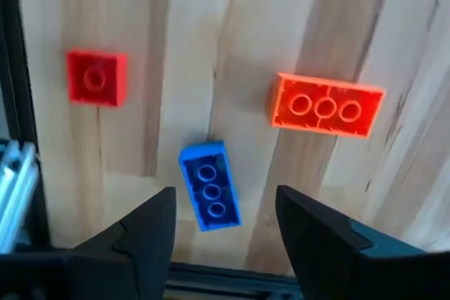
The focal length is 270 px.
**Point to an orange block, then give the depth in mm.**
(327,105), 169 millimeters

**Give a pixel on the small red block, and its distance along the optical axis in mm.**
(96,78), 170 millimeters

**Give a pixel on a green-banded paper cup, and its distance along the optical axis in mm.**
Not in view

